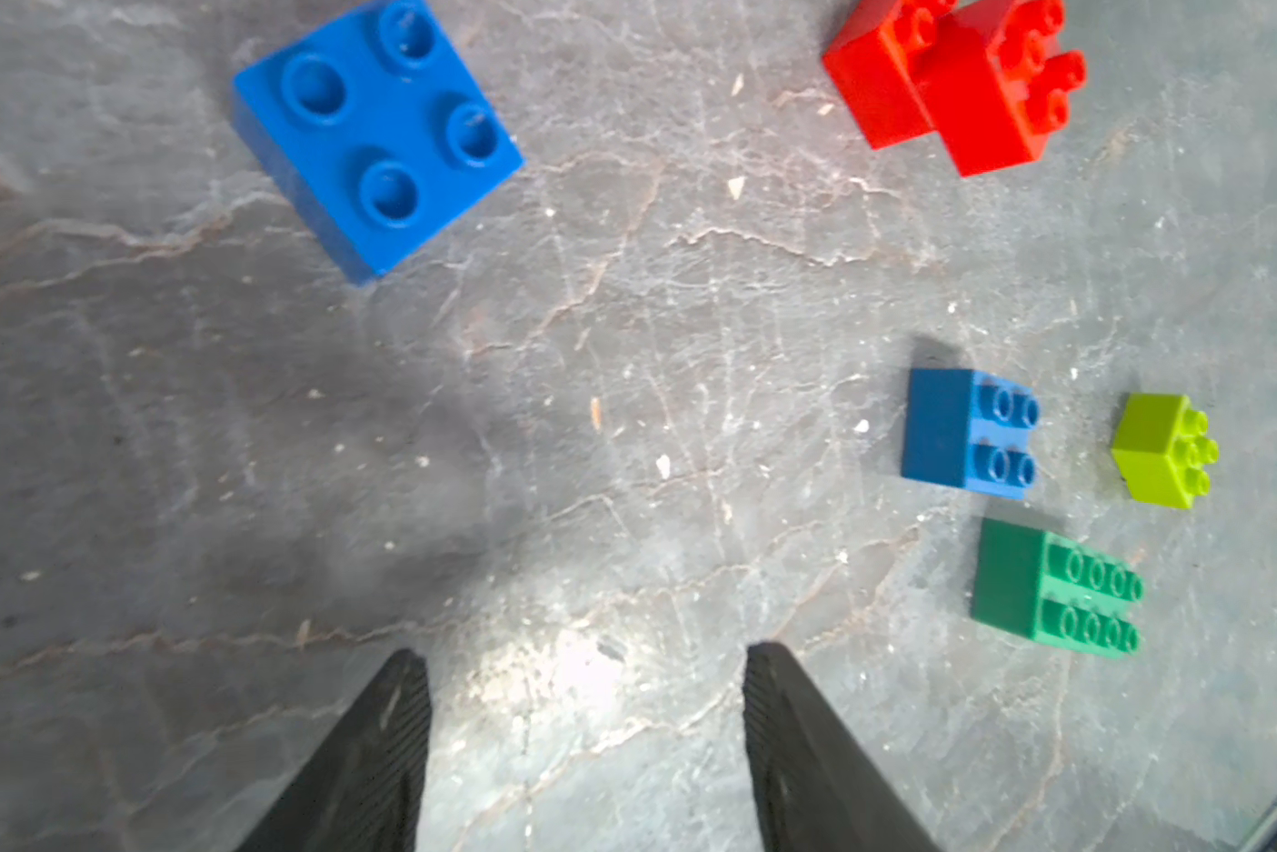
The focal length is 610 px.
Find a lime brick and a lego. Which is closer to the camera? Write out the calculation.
Lime brick: at (1166, 448), depth ~ 24.1 cm
Lego: at (366, 118), depth ~ 9.1 cm
Comparison: 9.1 < 24.1
Closer to the camera: lego
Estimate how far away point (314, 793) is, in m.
0.07
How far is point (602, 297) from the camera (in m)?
0.13
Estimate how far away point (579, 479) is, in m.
0.13
